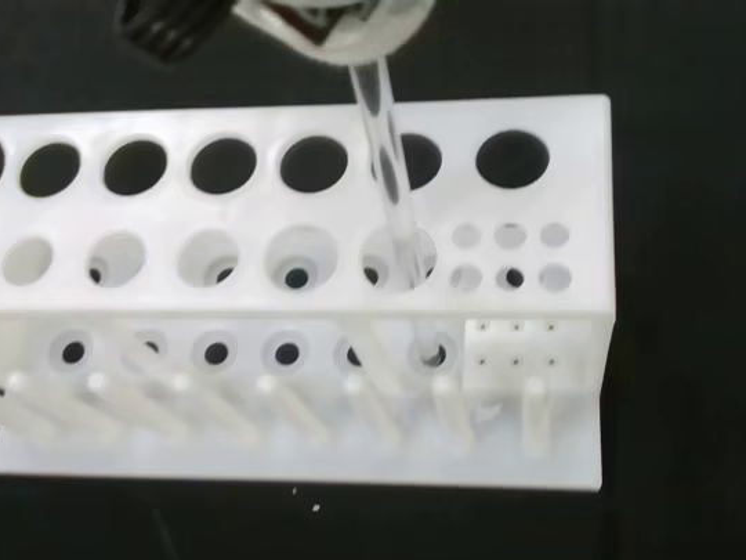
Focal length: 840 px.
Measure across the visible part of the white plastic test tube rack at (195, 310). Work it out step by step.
Actual size ≈ 13.2 cm
Edge pixels: (293, 108), (293, 480)
Size in the image = 480 - 108 = 372 px
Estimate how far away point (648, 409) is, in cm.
30.5
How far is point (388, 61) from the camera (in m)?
0.38
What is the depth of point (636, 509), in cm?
29.2
